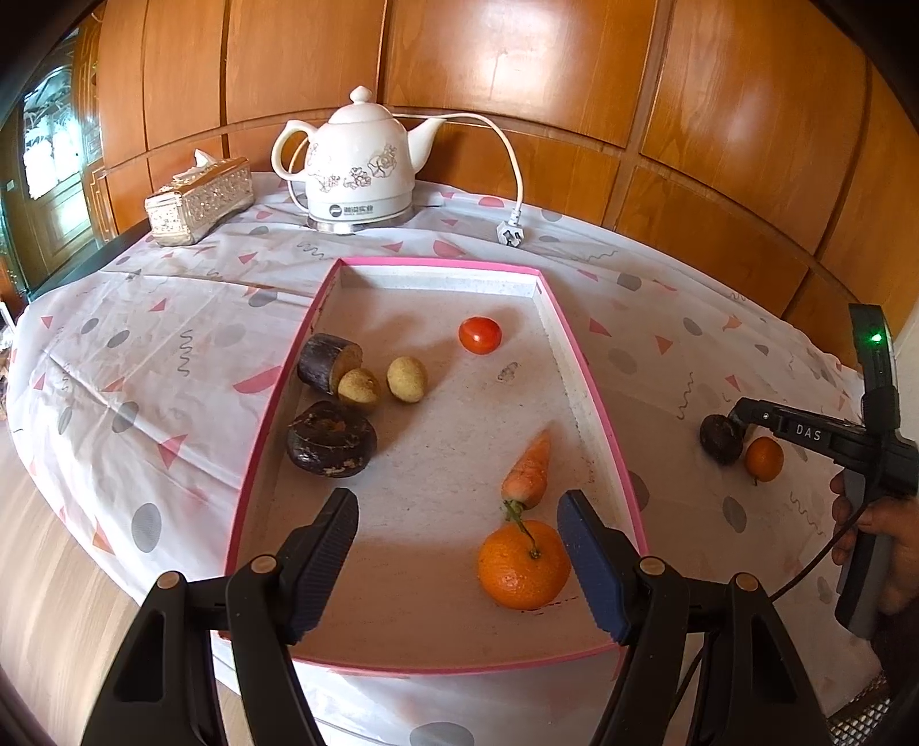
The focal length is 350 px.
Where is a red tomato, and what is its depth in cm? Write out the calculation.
Position in the image: (480, 335)
Edges: (458, 335), (501, 335)
Size in pixels = 501 − 458 = 43 px
Actual size ≈ 3.1 cm
Distance = focal length × actual size ÷ size in pixels = 350 × 3.1 ÷ 43 = 25.2 cm
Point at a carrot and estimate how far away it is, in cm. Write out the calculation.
Position in the image: (524, 482)
Edges: (516, 461), (547, 481)
Size in pixels = √((547 − 516)² + (481 − 461)²) = 37 px
Actual size ≈ 1.9 cm
Distance = focal length × actual size ÷ size in pixels = 350 × 1.9 ÷ 37 = 18.0 cm
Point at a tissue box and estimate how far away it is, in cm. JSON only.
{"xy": [215, 190], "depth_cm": 38.4}
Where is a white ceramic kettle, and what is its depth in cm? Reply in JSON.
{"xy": [362, 167], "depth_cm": 34.2}
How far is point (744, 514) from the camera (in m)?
0.194
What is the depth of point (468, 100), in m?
0.375
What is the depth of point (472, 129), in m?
0.407
